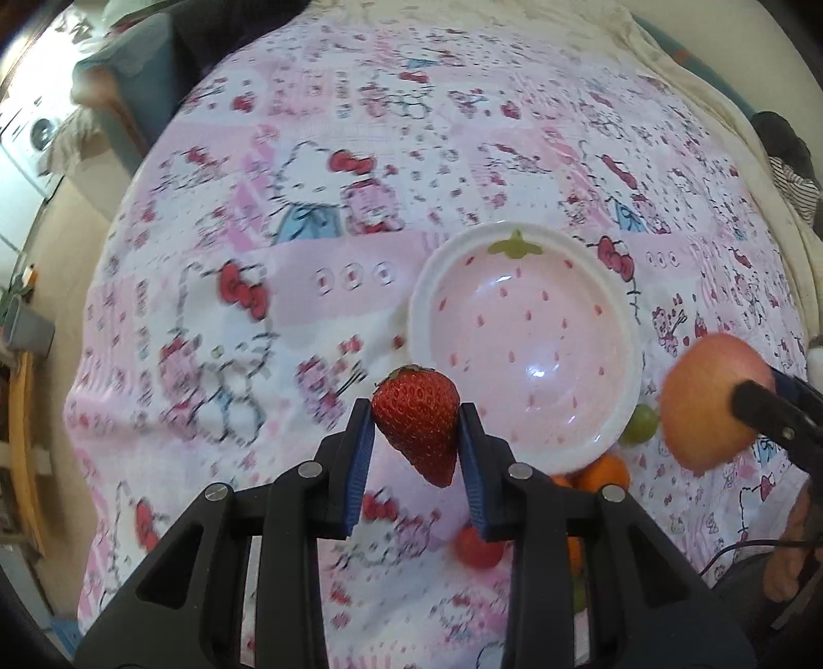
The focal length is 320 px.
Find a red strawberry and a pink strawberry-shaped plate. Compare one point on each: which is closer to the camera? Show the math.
Red strawberry: at (415, 405), depth ~ 10.6 cm
Pink strawberry-shaped plate: at (518, 312), depth ~ 24.8 cm
Compare the depths: 10.6 < 24.8
Closer: red strawberry
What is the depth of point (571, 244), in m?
0.249
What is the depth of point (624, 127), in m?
0.345
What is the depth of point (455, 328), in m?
0.233
